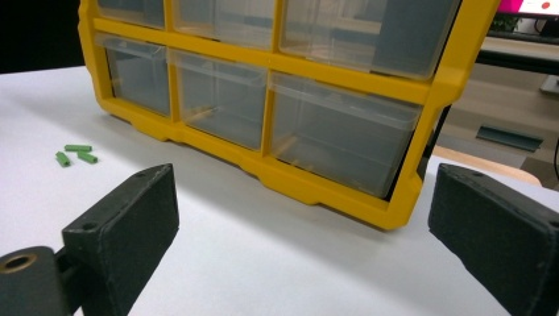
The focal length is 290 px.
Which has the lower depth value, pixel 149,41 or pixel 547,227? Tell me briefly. The nearer one is pixel 547,227.
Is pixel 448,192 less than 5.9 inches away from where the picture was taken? yes
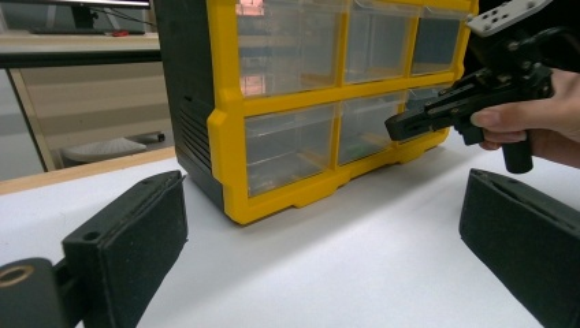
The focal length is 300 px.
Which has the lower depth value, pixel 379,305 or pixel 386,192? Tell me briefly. The nearer one is pixel 379,305.
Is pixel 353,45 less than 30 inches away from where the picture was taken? yes
